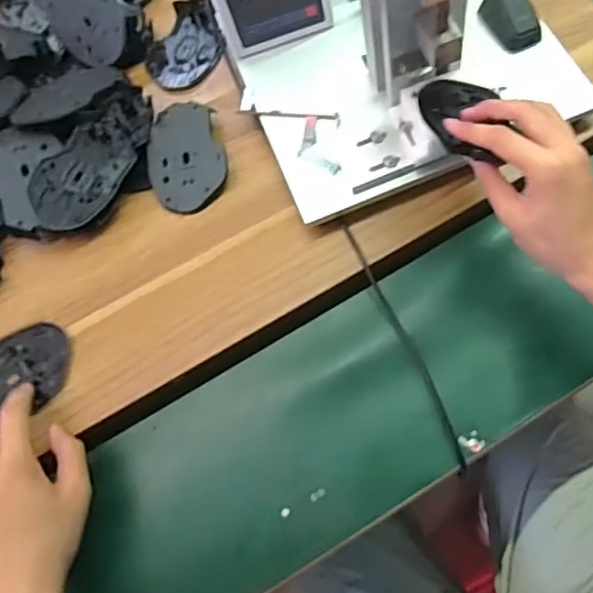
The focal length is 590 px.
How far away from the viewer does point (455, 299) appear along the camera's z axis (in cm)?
55.6

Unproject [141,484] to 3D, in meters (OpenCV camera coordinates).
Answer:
(-0.121, 0.152, 0.520)

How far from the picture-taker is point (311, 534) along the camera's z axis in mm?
481

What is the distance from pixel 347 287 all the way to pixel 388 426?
0.413 ft

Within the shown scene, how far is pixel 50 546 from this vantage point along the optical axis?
17.65 inches

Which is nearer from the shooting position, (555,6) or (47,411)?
(47,411)

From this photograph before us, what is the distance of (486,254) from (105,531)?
41.2cm

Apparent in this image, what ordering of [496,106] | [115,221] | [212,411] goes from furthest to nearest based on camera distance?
[115,221] > [212,411] > [496,106]

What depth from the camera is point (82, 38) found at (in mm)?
647

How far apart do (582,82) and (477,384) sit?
0.993 feet

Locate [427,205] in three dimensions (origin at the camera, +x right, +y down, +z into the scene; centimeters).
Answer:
(12.1, -8.3, 51.5)

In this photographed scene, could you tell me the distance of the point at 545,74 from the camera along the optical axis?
52.1 centimetres

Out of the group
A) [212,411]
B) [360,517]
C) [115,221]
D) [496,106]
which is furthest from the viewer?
[115,221]

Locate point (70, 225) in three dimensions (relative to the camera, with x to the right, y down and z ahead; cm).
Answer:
(-19.5, -6.6, 55.9)

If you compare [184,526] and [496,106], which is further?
[184,526]

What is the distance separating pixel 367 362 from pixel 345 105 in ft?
0.80

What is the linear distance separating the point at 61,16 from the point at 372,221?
41.1 cm

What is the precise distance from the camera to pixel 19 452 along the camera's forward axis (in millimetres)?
474

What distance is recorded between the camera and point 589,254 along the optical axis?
39.3 centimetres

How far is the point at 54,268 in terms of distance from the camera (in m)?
0.57

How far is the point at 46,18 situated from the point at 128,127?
215 millimetres

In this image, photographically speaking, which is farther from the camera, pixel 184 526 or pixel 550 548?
pixel 550 548

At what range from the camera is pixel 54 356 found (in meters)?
0.55
